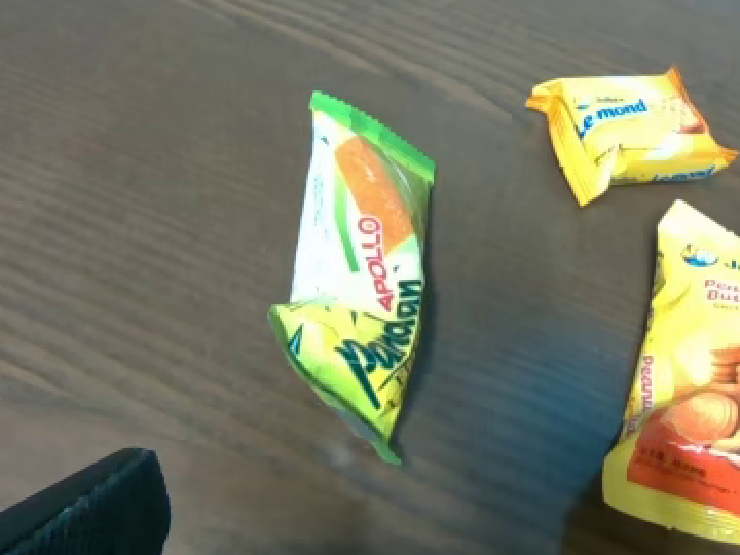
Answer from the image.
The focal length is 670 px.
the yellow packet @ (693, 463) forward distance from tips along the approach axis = 8.0 centimetres
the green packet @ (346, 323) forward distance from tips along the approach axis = 9.6 centimetres
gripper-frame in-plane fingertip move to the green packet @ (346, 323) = left: 3.5 centimetres and down: 3.3 centimetres
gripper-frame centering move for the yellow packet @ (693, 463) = right: 6.8 centimetres and down: 7.2 centimetres
